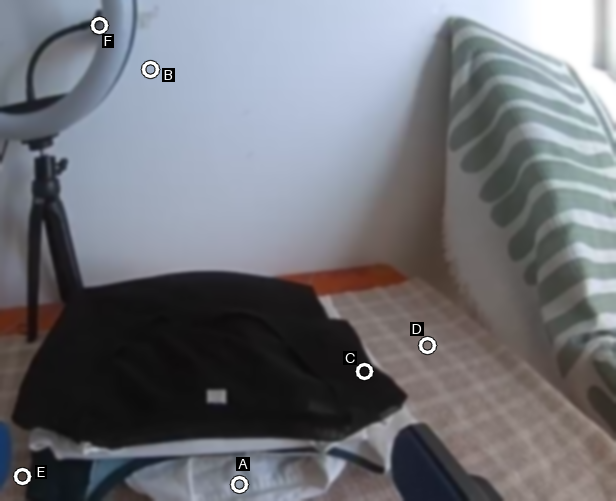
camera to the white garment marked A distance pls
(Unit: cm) 29.7
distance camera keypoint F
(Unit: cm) 38.8
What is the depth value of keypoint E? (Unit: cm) 27.7
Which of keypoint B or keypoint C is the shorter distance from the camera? keypoint C
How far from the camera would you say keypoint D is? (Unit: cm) 53.1
